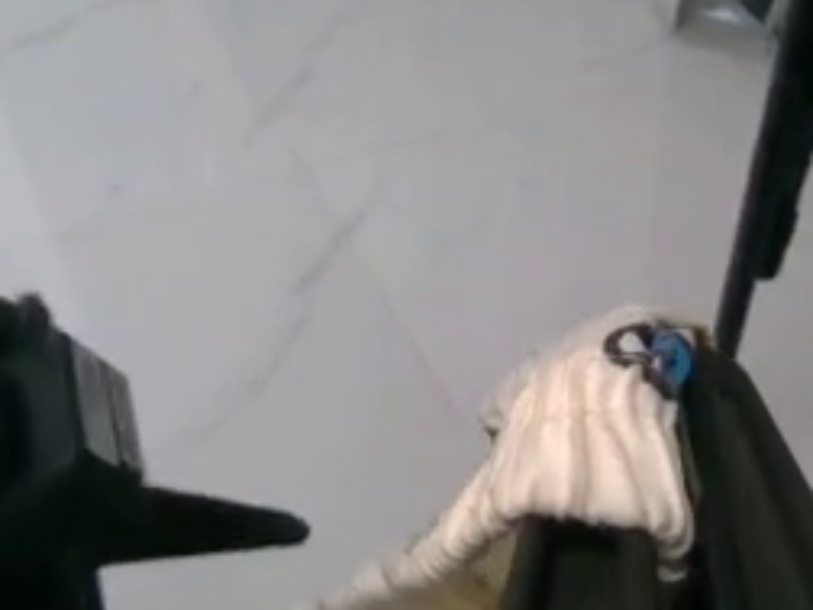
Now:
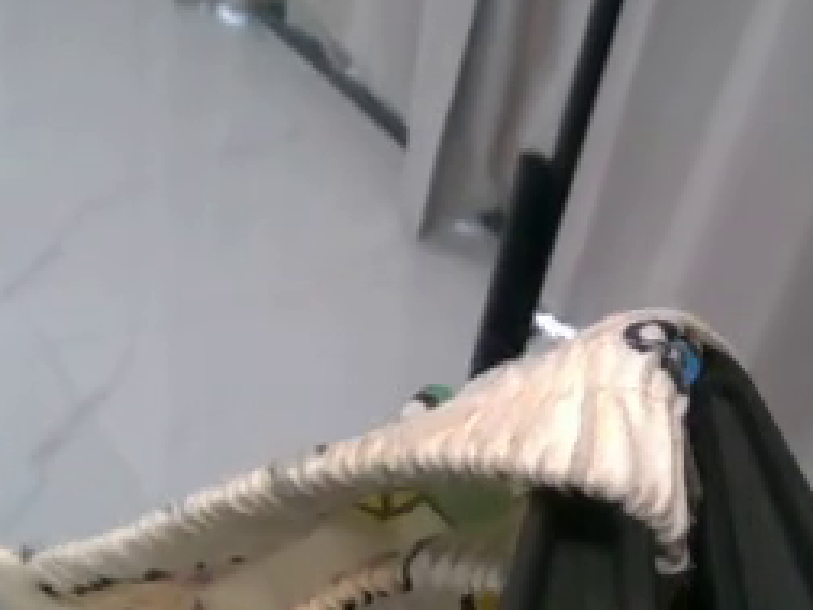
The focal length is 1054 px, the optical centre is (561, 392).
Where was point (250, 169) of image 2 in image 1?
out of view
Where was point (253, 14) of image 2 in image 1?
out of view
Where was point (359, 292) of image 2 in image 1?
[614, 96]
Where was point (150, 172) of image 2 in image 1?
out of view
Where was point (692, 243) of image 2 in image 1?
out of view
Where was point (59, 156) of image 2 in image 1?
out of view
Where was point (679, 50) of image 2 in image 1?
out of view
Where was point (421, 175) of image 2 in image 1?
out of view
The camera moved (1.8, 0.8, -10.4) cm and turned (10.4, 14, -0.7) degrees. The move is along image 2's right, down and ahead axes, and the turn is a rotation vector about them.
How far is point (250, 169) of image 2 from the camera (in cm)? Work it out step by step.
Match in image 1: out of view, so can't triangulate
Depth by eye ≈ 206.1 cm
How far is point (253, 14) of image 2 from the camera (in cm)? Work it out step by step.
Match in image 1: out of view, so can't triangulate
Depth by eye ≈ 261.1 cm
